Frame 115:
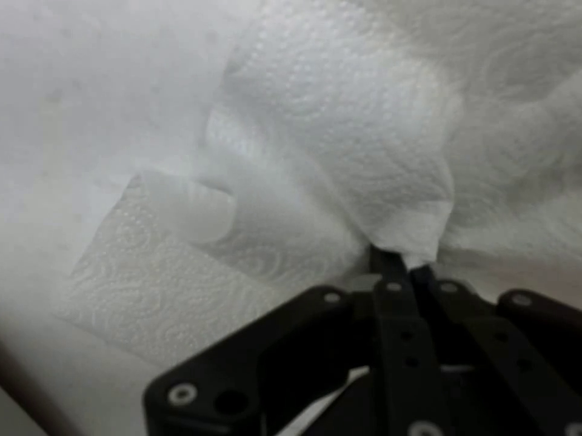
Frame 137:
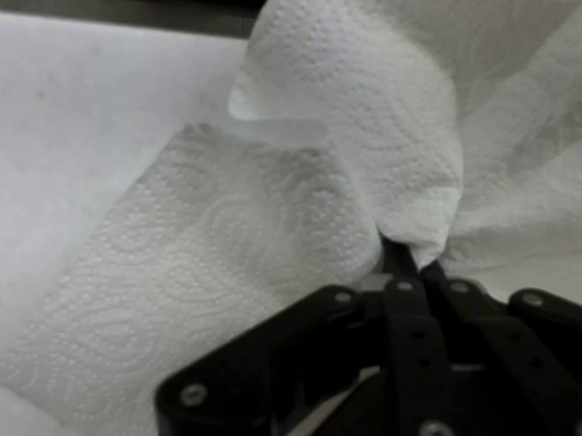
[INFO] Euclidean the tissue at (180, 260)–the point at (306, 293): 4.4 cm
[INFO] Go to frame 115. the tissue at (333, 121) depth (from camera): 13.2 cm
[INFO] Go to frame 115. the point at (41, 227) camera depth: 17.1 cm
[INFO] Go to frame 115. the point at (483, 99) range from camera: 13.0 cm
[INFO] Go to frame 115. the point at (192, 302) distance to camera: 17.4 cm
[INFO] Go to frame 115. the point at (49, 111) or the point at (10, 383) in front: the point at (49, 111)
